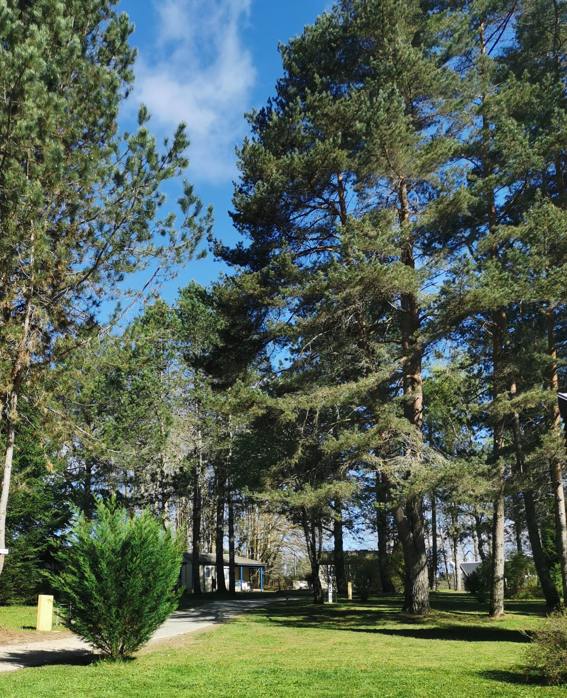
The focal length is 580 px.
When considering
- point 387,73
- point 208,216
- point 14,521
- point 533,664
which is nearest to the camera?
point 533,664

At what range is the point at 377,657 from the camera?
969 centimetres

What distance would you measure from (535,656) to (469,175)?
38.7 feet

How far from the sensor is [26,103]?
9297 mm

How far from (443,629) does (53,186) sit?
12486 millimetres

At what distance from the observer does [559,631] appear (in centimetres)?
702

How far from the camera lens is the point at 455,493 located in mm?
12703

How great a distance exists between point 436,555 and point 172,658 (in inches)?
1203

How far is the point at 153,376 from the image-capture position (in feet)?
78.1

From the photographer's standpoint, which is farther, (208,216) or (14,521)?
(14,521)

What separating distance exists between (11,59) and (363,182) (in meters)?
8.70

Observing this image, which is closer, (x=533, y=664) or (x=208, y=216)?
(x=533, y=664)

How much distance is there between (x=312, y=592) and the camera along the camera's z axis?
37.2m

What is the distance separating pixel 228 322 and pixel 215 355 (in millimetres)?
1113

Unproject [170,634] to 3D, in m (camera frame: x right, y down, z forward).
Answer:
(-2.69, 6.77, 13.68)

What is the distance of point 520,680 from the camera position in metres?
7.18

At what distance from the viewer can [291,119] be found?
14547mm

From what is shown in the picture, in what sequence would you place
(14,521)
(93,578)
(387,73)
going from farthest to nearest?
(14,521), (387,73), (93,578)

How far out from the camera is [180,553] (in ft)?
32.5

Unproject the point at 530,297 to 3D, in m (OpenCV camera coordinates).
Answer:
(5.43, -1.12, 12.70)

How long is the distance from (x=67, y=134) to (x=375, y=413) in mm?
8896

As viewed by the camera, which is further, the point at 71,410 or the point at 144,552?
the point at 71,410

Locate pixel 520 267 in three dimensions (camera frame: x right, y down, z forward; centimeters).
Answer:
(523, -180, 1276)
